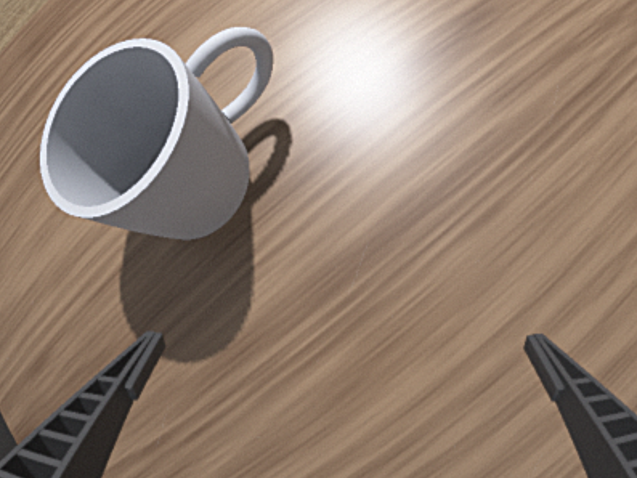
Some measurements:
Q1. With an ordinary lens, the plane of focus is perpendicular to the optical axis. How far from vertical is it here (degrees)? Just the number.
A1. 76

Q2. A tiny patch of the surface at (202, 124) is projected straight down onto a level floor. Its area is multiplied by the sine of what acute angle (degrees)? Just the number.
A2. 1

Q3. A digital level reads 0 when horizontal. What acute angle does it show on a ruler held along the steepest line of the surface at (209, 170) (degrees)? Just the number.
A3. 88

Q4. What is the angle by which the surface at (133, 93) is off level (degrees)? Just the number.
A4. 88

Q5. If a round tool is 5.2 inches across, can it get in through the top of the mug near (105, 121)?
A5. no

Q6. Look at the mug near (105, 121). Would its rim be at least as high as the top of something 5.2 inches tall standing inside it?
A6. no

